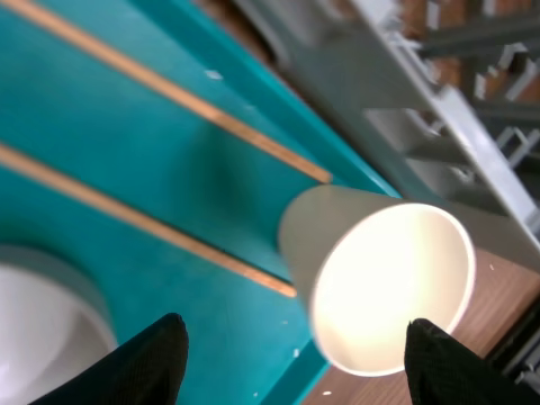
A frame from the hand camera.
**Do I correct left or right to get aligned with the teal tray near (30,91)?
(A) left (B) right**
A

**Measured only along the gripper's pointing direction, how far away from the fingertips is the teal tray?
(A) 0.05 m (B) 0.02 m (C) 0.10 m (D) 0.19 m**
C

